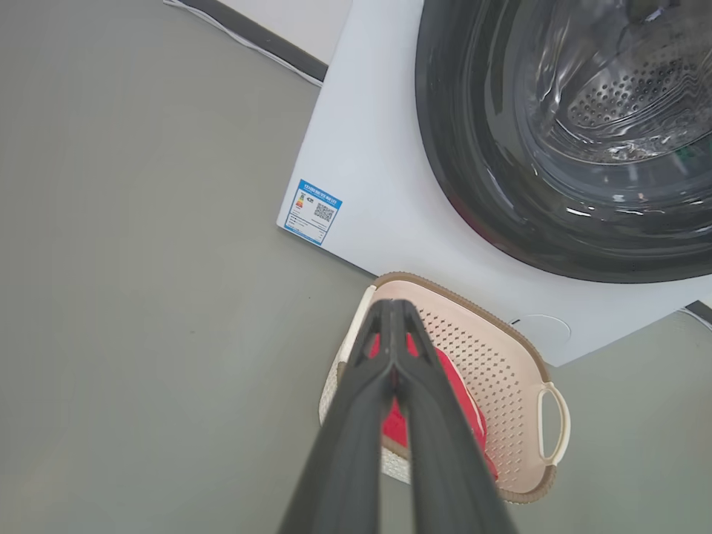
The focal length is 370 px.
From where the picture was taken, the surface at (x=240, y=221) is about 62 cm away.
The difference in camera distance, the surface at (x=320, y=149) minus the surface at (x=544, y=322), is -12 cm.
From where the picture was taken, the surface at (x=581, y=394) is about 67 cm away.
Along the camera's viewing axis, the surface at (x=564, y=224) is 42 cm out.
